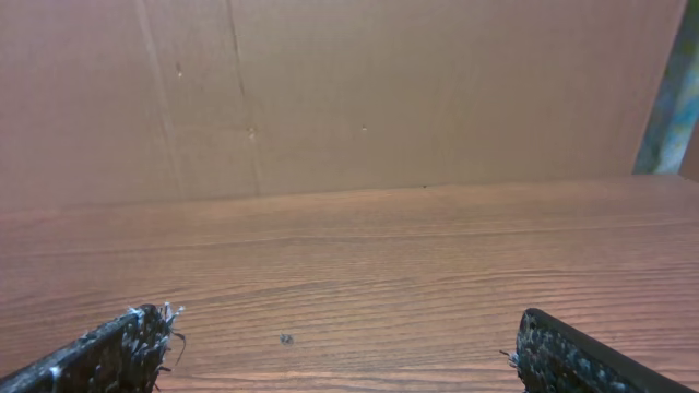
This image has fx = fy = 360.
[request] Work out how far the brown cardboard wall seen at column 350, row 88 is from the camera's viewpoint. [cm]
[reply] 57.4
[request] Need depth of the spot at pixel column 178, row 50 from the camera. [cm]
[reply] 55.4
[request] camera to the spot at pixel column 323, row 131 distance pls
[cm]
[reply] 60.3
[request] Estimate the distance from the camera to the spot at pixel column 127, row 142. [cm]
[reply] 61.3
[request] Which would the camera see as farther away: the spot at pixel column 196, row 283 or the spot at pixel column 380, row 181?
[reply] spot at pixel column 380, row 181
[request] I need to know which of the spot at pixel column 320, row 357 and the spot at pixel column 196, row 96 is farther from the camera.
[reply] spot at pixel column 196, row 96
